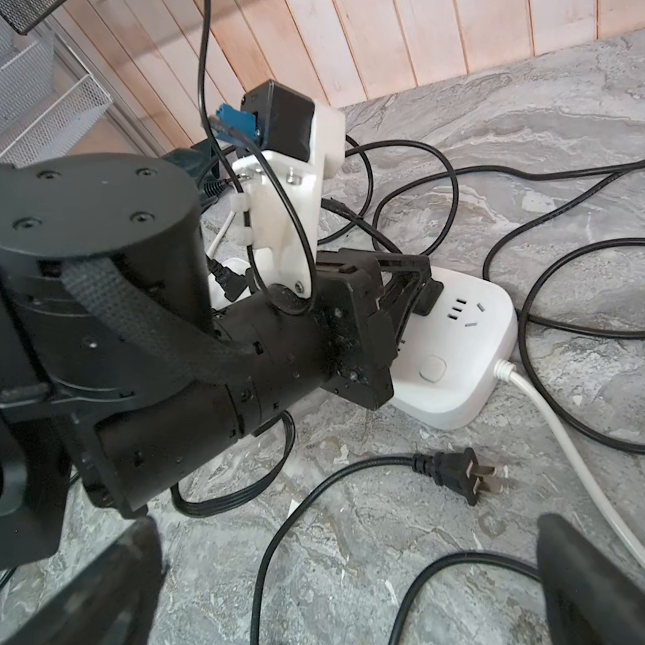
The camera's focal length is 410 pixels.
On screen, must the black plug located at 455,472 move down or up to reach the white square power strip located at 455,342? Up.
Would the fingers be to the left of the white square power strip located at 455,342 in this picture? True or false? True.
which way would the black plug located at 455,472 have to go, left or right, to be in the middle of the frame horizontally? Left.
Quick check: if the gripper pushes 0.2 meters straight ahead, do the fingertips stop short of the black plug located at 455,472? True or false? False.
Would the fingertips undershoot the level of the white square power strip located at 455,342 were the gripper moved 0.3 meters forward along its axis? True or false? False.
